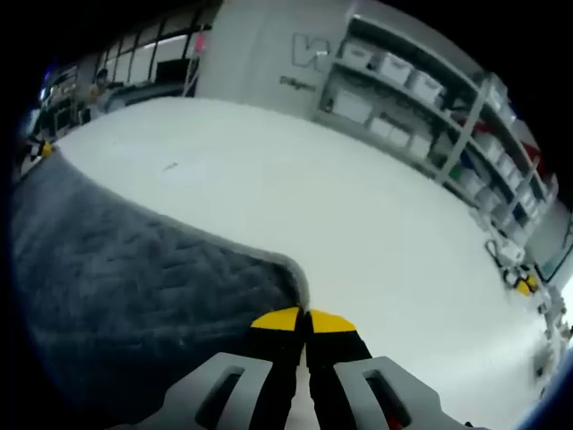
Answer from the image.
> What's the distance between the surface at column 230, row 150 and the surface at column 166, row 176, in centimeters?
12.7 centimeters or so.
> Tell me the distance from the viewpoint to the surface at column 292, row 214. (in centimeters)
It's roughly 20.5 centimeters from the lens.
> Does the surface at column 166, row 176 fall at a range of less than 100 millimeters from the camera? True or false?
false
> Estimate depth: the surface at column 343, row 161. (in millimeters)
It's 397 millimeters away.
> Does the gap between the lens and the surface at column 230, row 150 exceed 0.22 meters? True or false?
true
